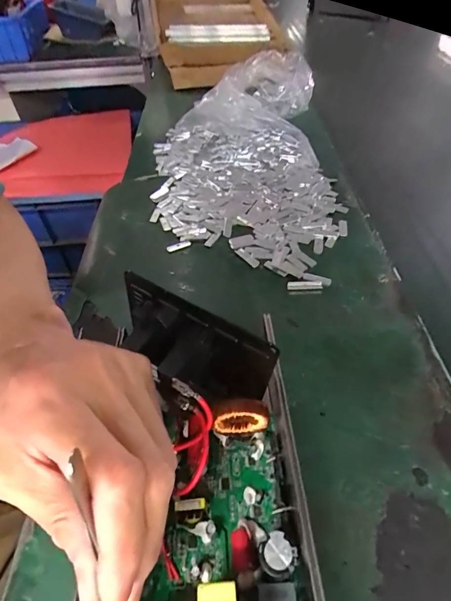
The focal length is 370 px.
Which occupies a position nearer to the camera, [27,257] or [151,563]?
[151,563]

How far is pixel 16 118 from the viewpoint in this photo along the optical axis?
91.0cm

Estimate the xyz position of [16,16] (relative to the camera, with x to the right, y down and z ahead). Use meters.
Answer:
(-0.426, -0.578, 0.748)

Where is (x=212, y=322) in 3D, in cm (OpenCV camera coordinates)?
(-0.7, 1.2, 19.7)

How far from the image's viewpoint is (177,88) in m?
0.641

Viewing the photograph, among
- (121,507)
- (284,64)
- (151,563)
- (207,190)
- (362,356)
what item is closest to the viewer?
(121,507)

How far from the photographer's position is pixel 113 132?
34.72 inches

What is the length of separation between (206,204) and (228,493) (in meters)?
0.301

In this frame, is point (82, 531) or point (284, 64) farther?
point (284, 64)

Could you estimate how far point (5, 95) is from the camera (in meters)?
0.879

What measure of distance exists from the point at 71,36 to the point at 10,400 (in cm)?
99.9

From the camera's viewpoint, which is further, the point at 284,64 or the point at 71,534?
the point at 284,64

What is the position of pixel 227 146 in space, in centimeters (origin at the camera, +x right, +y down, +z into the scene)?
(0.2, -19.8, 47.4)

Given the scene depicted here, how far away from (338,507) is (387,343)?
0.423 ft

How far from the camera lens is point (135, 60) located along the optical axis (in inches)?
31.58

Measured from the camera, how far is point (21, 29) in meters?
0.758

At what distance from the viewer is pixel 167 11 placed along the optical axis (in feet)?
2.217

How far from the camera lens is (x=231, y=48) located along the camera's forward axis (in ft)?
1.875

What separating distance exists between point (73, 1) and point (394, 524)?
1.198 m

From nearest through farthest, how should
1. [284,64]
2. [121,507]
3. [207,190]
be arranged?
[121,507]
[207,190]
[284,64]

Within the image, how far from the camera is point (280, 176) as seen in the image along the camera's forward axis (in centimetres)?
43.9

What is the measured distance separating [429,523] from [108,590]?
6.85 inches

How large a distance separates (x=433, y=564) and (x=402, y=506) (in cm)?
2.8
